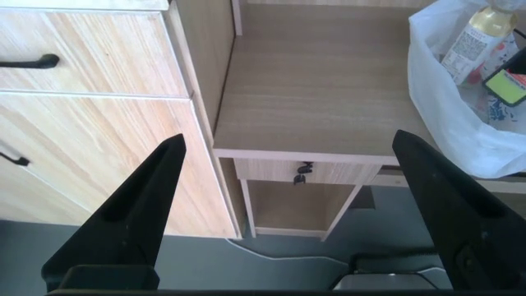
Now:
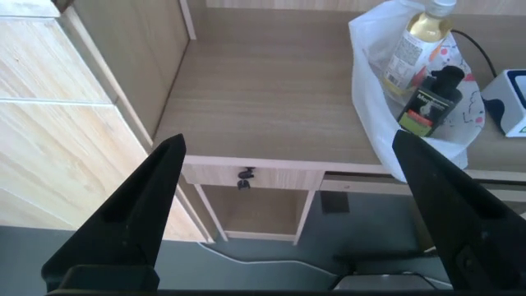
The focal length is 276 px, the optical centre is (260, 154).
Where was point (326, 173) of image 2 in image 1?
[382, 167]
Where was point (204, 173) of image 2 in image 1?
[258, 168]
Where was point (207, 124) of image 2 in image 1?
[266, 119]
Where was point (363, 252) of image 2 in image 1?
[391, 248]
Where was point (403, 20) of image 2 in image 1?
[456, 15]
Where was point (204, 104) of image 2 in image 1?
[260, 99]
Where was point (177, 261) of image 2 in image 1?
[207, 258]
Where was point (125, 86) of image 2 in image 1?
[199, 81]
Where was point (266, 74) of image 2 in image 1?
[317, 70]
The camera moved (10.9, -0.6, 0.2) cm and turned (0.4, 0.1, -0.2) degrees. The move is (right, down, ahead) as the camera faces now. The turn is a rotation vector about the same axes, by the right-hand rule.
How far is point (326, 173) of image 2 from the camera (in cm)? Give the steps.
In image 1: (382, 167)
Lens distortion: small
Without the rotation = (382, 167) rotated by (-0.4, -0.1, 0.2) degrees = (381, 169)
Disparity in x = 381 - 326 = 55 px
Pixels from centre = 381 - 260 = 121 px
Depth = (focal length * move right - pixels from centre * move ahead) / disparity = (276 * 10.9 - 121 * 0.2) / 55 = (3008.4 - 24.2) / 55 = 2984.2 / 55 = 54.3 cm
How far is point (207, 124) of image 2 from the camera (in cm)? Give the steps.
In image 1: (266, 119)
Lens distortion: small
Without the rotation = (266, 119) rotated by (-0.4, -0.1, 0.2) degrees = (266, 121)
Disparity in x = 266 - 207 = 59 px
Pixels from centre = 266 - 260 = 6 px
Depth = (focal length * move right - pixels from centre * move ahead) / disparity = (276 * 10.9 - 6 * 0.2) / 59 = (3008.4 - 1.2) / 59 = 3007.2 / 59 = 51.0 cm
